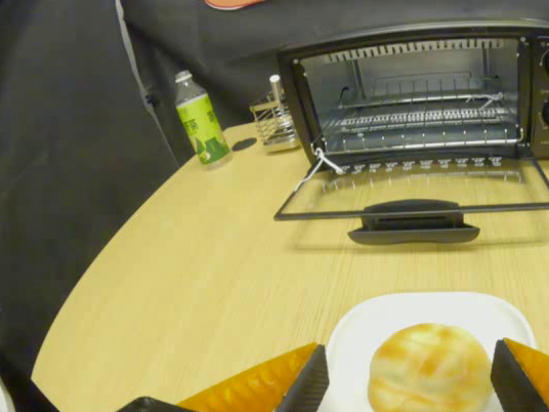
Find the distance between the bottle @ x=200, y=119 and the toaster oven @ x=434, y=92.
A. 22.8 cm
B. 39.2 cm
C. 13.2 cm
B.
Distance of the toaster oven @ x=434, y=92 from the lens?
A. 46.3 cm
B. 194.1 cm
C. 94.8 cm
A.
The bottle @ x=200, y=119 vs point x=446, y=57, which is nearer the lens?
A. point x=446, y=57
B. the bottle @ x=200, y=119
A.
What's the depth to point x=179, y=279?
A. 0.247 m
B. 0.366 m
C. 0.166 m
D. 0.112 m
B.
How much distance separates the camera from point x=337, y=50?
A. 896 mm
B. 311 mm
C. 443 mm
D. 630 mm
B.
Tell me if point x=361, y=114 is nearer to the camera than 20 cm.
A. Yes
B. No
B.
